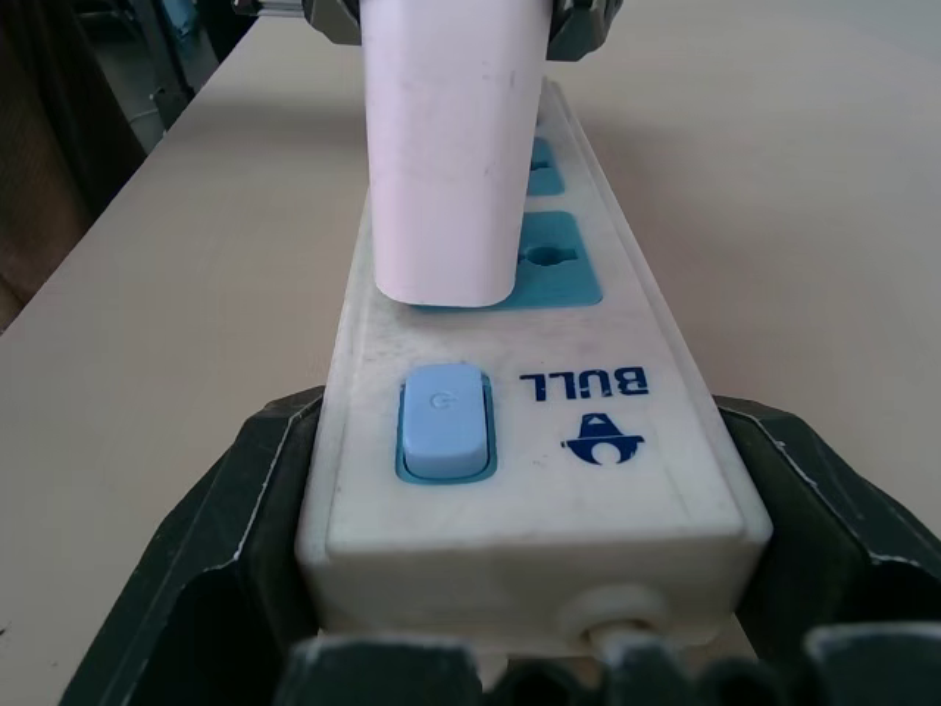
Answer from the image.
How much distance separates the camera from the switch located at (444, 424)? (in inches)
2.8
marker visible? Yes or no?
No.
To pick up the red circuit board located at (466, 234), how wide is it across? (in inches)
Not in this picture.
